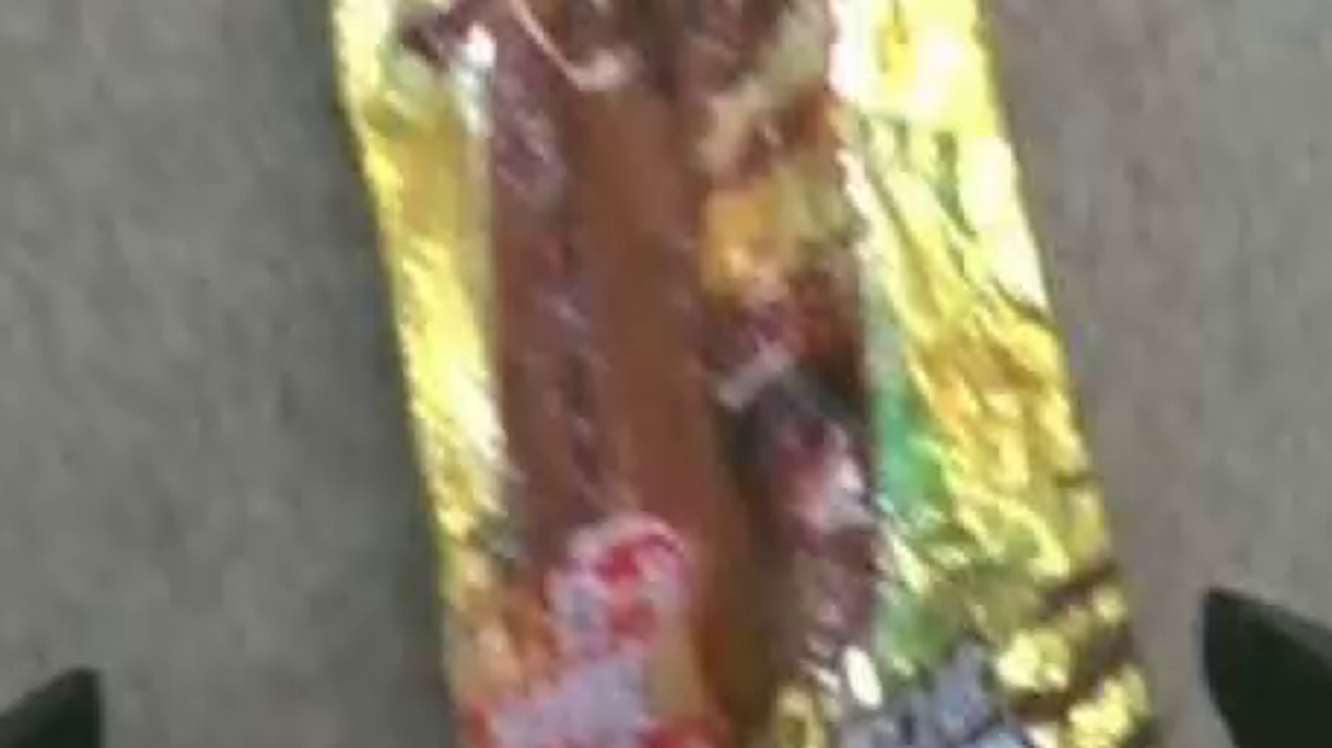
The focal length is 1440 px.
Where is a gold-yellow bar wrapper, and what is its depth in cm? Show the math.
Location: (781, 562)
Opposite edges: (435, 529), (1076, 412)
Span in pixels = sqrt((1076 - 435)**2 + (529 - 412)**2) = 652 px
Actual span ~ 6.8 cm
Distance from the camera = focal length * actual span / span in pixels = 1440 * 6.8 / 652 = 15.0 cm
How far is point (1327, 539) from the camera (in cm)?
17.2
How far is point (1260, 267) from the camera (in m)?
0.176
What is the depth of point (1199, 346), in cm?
17.2
